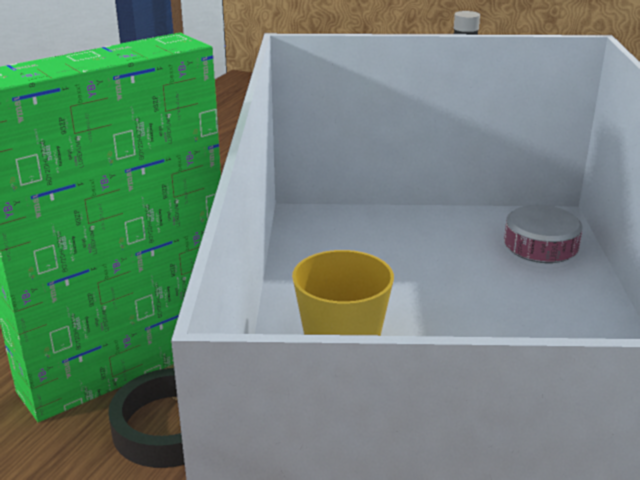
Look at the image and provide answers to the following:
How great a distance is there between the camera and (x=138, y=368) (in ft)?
2.47

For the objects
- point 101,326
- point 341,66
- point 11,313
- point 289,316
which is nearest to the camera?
point 11,313

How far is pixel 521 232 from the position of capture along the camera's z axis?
92.7cm

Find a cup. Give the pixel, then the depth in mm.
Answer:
(342, 284), 791 mm

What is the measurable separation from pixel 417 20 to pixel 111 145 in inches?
32.93

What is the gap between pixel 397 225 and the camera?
3.317ft

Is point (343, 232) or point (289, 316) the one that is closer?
point (289, 316)

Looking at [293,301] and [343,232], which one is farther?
[343,232]

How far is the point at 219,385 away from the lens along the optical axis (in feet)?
1.49

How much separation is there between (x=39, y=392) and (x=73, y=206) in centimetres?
16.7

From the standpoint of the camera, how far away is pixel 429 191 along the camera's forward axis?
3.443ft

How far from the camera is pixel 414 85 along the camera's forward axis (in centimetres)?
98.2

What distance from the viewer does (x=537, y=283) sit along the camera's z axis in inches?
35.25

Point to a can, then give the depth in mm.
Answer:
(543, 233), 920 mm

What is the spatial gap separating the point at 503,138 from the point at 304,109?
0.804ft

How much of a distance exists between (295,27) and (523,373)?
1.12 meters

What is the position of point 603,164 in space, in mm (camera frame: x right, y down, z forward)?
(327, -87, 958)

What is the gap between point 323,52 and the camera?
96.6 cm

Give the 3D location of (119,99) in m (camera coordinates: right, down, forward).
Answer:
(-0.154, -0.108, 0.636)
